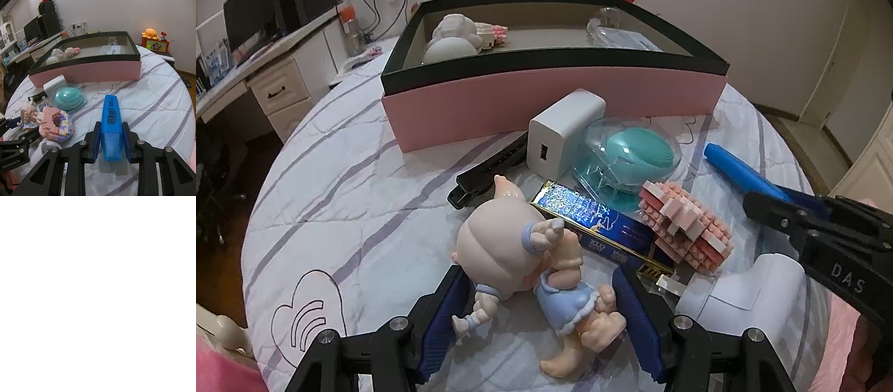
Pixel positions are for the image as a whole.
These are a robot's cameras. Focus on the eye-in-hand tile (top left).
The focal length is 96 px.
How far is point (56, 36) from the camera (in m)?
0.90
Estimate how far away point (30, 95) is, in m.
0.19
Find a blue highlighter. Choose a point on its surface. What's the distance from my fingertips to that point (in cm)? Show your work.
Where the fingertips would meet: pixel (111, 127), depth ≈ 12.9 cm
Blue highlighter: pixel (112, 122), depth ≈ 11.4 cm
Forward = object depth − fingertip depth = 11.4 − 12.9 = -1.5 cm
Right of the fingertips ≈ 0.0 cm
Down from the fingertips ≈ -1.1 cm
Total distance = √(forward² + right² + down²) = √((-1.5)² + 0.0² + (-1.1)²) = 1.9 cm
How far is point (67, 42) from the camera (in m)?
0.31
